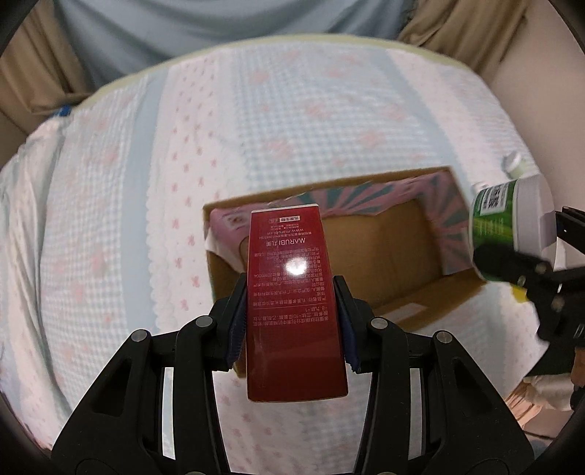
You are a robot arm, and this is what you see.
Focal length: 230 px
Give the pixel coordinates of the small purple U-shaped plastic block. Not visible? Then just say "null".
null
Checking: how far is the tall dark red carton seen at (293, 303) from pixel (333, 42)? Not visible? Then just say "null".
Approx. 62 cm.
What's the distance from my viewpoint to the open cardboard box seen at (402, 255)? Not visible? Then just say "null".
Approx. 29 cm.
